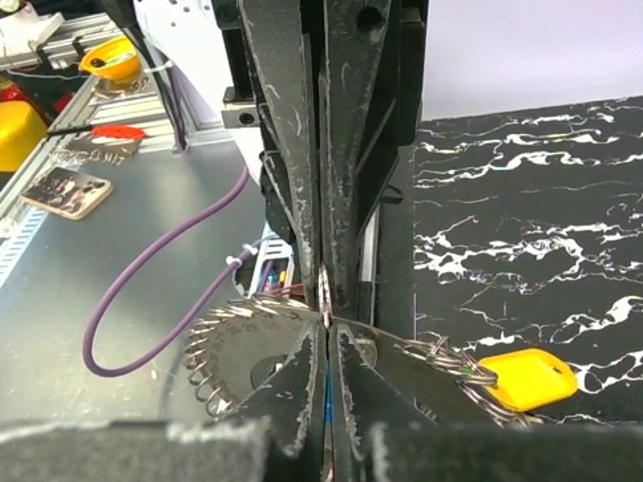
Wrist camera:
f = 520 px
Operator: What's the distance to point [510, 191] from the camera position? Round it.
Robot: roughly 56 cm
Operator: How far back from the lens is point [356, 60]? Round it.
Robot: roughly 15 cm
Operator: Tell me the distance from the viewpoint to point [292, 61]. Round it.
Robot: roughly 15 cm
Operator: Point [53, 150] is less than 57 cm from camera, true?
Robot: nope
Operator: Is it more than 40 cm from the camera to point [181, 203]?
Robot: yep
